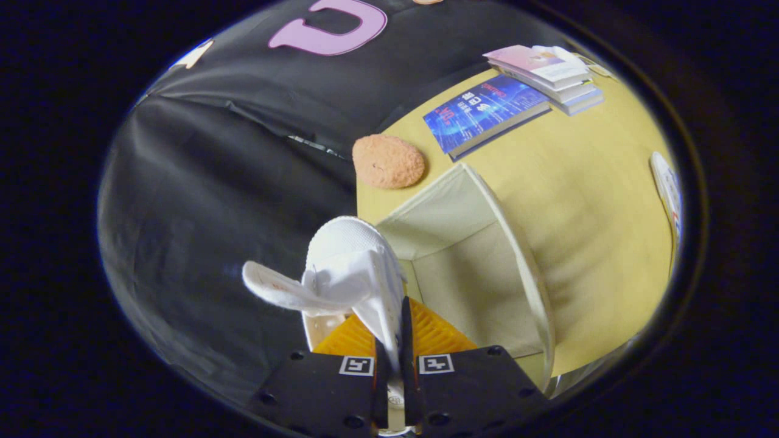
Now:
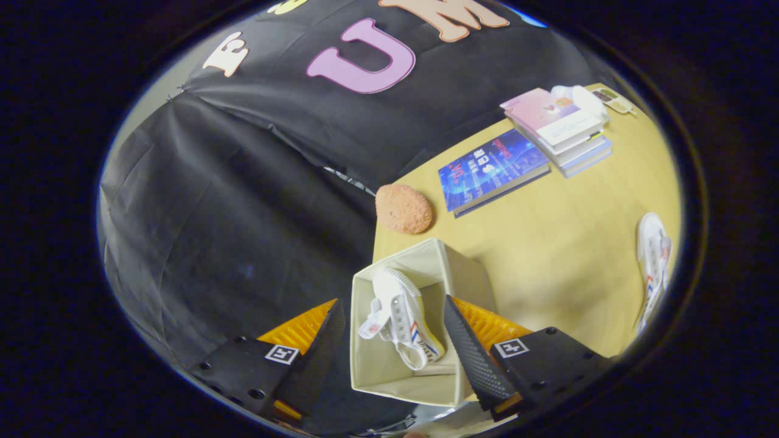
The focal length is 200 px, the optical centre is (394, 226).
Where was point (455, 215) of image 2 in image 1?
[452, 159]
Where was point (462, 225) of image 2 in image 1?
[465, 170]
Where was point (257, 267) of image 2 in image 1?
[225, 258]
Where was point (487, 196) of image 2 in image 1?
[489, 134]
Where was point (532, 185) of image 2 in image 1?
[536, 122]
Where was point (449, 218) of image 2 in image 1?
[445, 163]
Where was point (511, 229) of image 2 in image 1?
[527, 166]
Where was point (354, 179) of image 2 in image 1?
[325, 146]
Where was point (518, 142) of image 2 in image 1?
[510, 84]
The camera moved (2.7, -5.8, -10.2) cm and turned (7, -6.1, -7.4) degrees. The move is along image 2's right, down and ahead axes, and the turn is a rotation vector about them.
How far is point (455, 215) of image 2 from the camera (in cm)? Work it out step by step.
In image 1: (452, 159)
Lens distortion: too large to triangulate
Depth by eye ~ 48.0 cm
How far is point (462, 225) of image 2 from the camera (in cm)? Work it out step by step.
In image 1: (465, 170)
Lens distortion: too large to triangulate
Depth by eye ~ 45.1 cm
